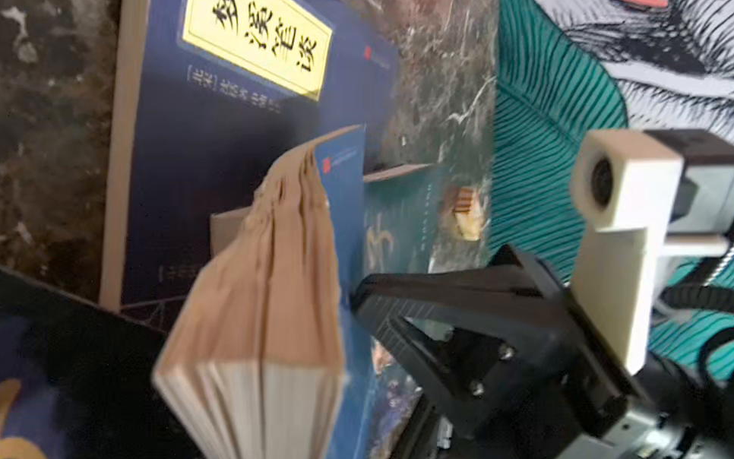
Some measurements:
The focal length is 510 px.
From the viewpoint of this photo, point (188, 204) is 0.164 metres away.
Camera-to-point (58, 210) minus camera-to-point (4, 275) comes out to 0.044 metres.
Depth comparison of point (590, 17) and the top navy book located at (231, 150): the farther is point (590, 17).
